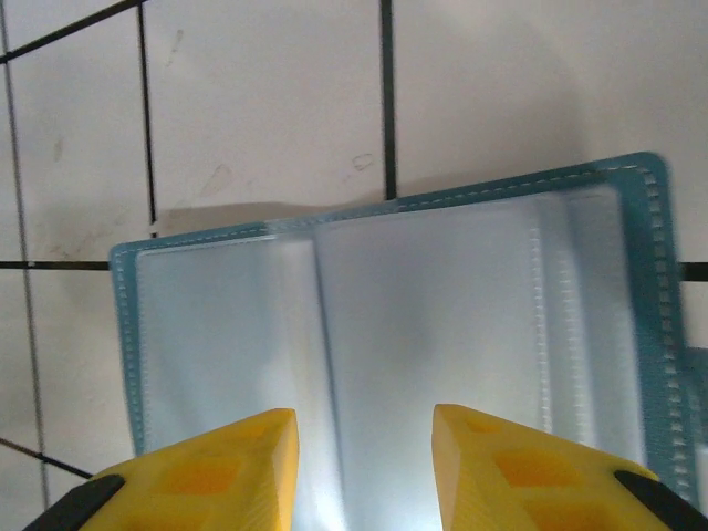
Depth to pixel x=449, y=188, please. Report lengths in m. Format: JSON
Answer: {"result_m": 0.111}
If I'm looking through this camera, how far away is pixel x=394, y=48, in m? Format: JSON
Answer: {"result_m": 0.115}
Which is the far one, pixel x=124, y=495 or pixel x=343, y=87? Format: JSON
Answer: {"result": "pixel x=343, y=87"}
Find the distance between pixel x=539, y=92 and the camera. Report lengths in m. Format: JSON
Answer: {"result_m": 0.099}
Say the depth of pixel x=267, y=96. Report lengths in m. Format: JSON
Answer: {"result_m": 0.136}
